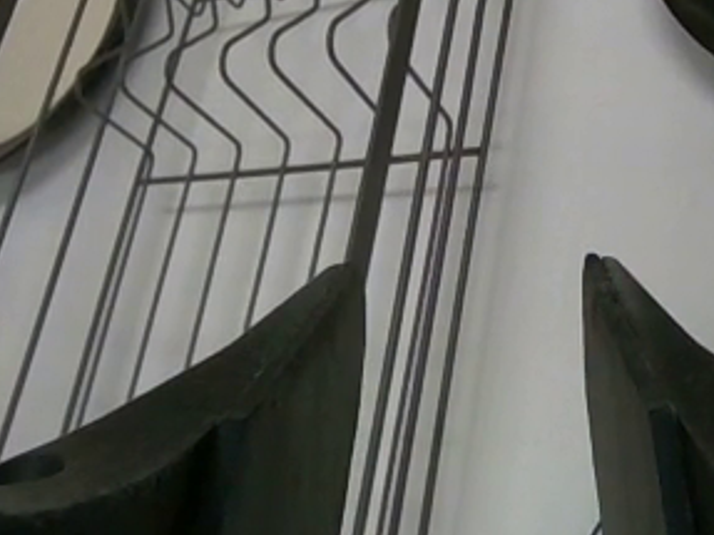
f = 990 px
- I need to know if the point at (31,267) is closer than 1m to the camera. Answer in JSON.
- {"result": true}
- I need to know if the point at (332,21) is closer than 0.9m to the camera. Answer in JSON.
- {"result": true}
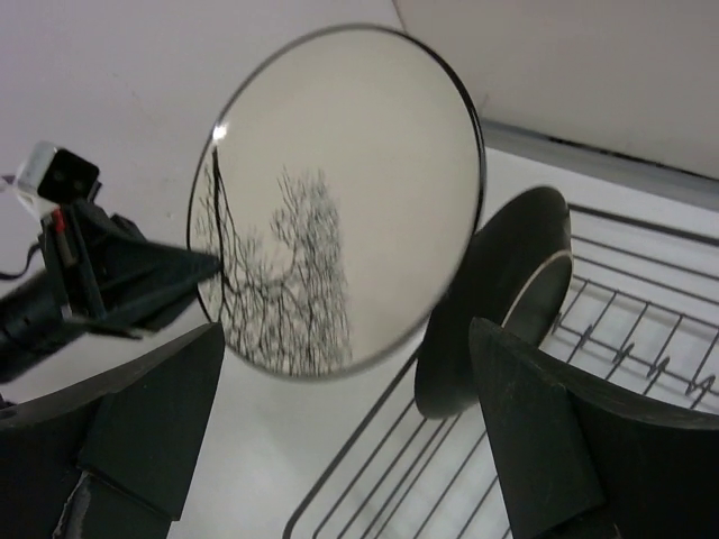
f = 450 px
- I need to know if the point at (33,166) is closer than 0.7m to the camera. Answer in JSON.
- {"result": true}
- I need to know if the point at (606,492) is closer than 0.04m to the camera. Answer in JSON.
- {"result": false}
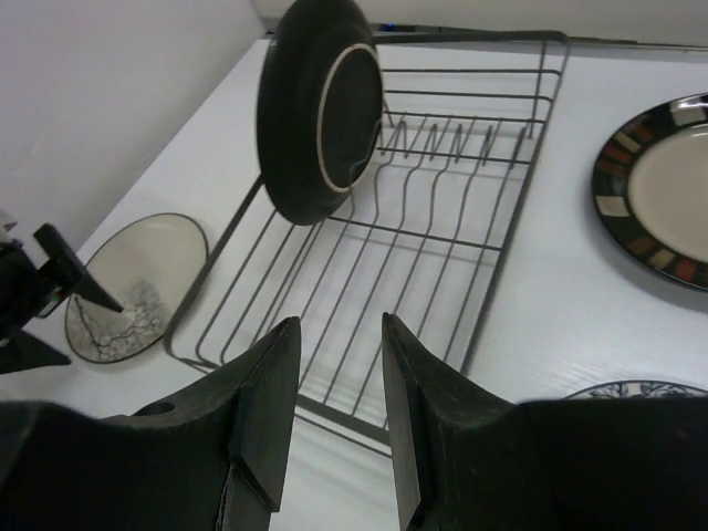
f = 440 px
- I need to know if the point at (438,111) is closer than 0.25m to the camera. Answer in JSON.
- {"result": false}
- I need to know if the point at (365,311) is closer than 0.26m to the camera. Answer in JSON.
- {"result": false}
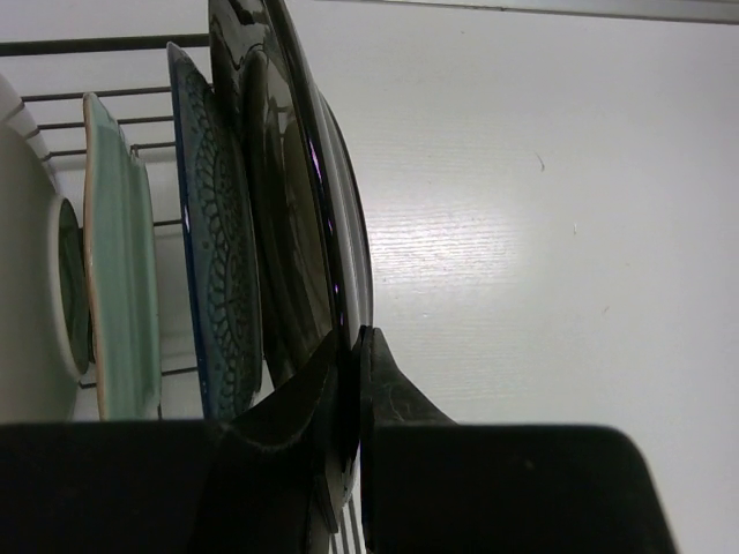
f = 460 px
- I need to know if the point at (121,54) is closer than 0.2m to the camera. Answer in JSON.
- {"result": false}
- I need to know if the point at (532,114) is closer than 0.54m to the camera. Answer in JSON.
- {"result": true}
